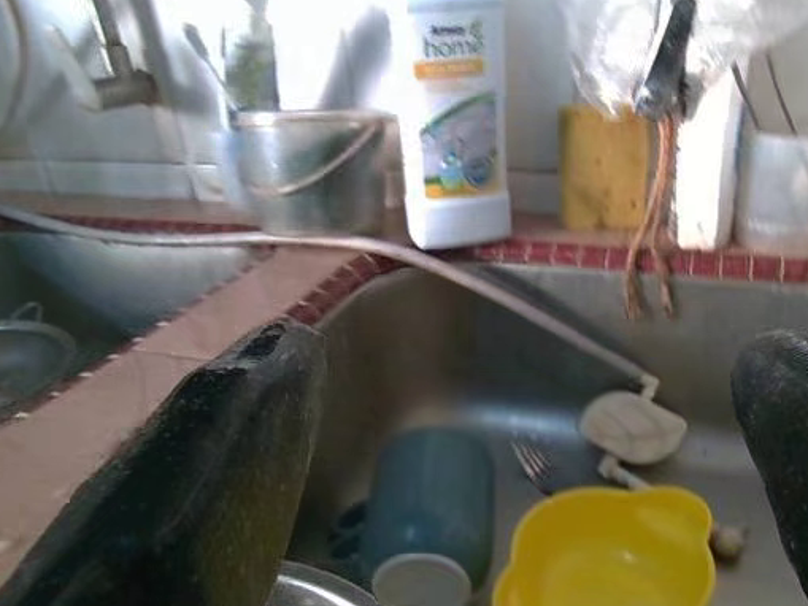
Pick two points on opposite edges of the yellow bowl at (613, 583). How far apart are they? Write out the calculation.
True size ≈ 11.3 cm
Edges: (496, 583), (715, 583)
Apparent size = 715 - 496 = 219 px
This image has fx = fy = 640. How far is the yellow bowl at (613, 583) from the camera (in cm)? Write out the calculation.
Distance = focal length · true size / apparent size = 640 · 11.3 / 219 = 33.0 cm
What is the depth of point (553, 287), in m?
0.48
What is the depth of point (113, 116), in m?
0.64
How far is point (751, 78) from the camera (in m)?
0.40
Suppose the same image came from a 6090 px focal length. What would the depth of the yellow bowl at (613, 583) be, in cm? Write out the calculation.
Distance = focal length · true size / apparent size = 6090 · 11.3 / 219 = 314.2 cm
